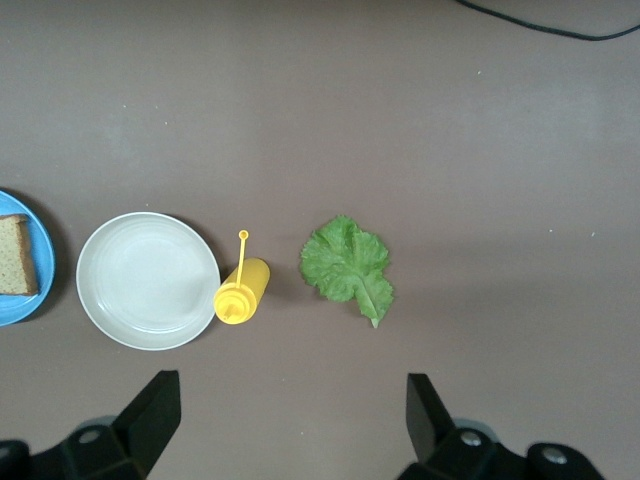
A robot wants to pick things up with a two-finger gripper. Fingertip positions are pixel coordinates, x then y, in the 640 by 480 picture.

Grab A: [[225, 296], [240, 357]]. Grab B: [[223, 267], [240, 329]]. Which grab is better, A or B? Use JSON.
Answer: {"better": "B", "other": "finger_hits_object"}

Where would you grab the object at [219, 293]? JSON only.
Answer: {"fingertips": [[202, 310], [274, 284]]}

